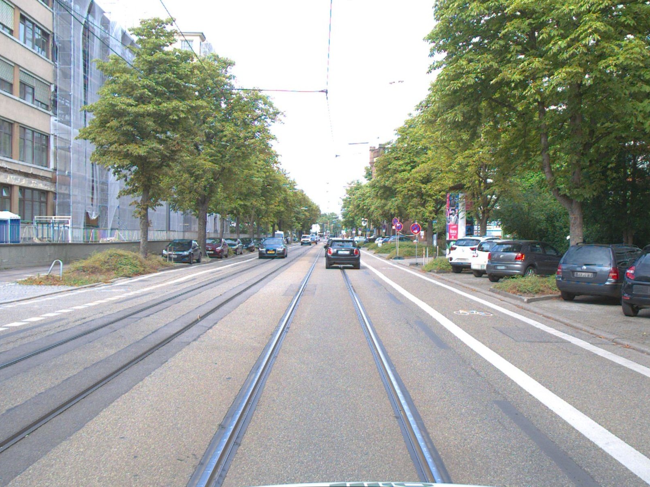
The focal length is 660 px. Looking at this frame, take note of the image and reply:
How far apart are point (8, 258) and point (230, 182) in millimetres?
22666

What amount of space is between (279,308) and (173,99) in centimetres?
2004

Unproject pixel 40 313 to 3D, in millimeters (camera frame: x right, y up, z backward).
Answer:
(-5692, -1340, -13333)

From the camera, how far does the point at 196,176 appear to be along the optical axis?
135 ft

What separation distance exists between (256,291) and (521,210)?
2480 cm

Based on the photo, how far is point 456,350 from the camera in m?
8.95

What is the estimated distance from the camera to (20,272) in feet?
85.9

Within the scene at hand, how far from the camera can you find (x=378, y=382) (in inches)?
270

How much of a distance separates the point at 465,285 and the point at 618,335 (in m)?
11.5

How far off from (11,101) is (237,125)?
617 inches

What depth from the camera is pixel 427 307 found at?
14.4 metres

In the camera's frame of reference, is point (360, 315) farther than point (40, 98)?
No

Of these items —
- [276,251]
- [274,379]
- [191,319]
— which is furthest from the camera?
[276,251]

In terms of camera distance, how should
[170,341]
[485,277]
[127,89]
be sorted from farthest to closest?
[127,89]
[485,277]
[170,341]

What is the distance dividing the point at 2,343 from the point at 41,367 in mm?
2122

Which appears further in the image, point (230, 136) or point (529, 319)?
point (230, 136)

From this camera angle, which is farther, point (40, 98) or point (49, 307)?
point (40, 98)

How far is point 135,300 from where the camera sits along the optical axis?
16.0 m

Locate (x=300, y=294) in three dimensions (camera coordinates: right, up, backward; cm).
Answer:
(-67, -130, -1776)

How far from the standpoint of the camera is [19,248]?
89.8ft

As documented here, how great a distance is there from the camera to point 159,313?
1310 centimetres

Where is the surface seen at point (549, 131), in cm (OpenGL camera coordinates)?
(821, 390, -2367)

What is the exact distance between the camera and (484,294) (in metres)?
18.7
